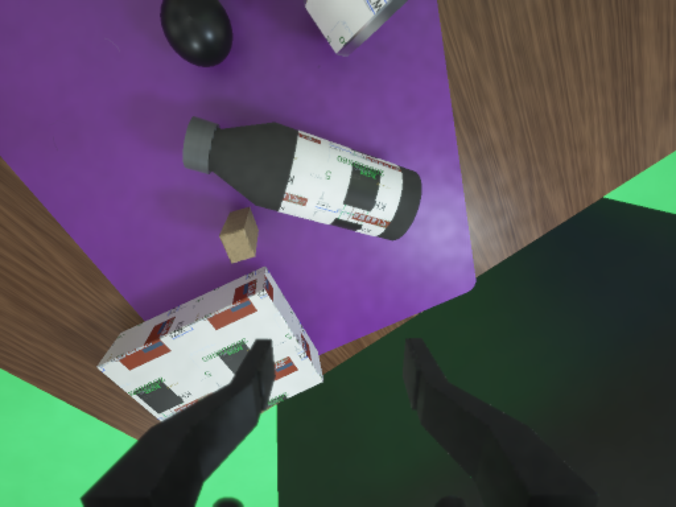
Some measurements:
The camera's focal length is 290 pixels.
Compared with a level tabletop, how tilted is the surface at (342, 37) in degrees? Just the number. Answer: 75
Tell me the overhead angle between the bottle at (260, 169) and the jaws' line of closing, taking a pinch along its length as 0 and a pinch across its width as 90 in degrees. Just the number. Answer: 19
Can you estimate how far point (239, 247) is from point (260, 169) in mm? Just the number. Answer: 49
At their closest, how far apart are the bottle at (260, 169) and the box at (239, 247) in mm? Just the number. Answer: 10
